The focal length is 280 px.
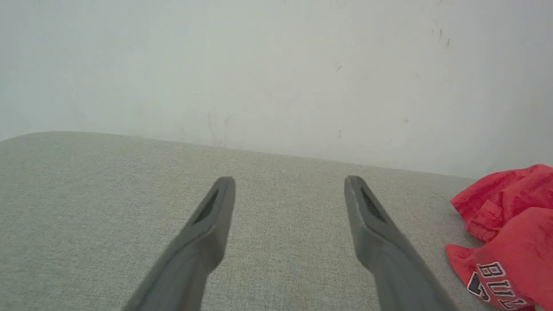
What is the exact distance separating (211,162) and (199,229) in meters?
0.317

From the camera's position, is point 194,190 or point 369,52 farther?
point 369,52

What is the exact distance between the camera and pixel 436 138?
21.75 inches

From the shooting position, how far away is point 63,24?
1.672 feet

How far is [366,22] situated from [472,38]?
0.190 m

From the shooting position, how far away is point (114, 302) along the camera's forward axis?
207mm

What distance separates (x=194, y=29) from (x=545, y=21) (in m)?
0.608

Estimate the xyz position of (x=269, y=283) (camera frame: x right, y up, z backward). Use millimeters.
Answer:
(-5, -100, -225)

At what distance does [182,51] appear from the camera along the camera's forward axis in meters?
0.515

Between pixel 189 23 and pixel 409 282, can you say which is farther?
pixel 189 23

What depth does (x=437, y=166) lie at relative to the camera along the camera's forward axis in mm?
583

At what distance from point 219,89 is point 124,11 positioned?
0.667ft

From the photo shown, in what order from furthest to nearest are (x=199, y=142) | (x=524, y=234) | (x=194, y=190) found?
(x=199, y=142) > (x=194, y=190) > (x=524, y=234)

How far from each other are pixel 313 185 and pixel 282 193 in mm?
45

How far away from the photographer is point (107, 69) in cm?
54.5

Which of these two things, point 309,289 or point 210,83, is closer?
point 309,289

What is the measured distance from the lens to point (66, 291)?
0.695 feet

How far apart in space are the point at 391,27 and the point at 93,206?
0.490 metres

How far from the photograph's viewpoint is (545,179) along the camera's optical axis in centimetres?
24.9

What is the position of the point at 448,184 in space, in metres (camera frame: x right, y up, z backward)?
(0.255, -0.044, -0.402)

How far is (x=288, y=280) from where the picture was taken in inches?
8.95

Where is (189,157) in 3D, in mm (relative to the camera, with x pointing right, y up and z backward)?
(-120, -3, -404)

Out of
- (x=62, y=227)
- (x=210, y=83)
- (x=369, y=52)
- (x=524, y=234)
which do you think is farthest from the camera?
(x=210, y=83)
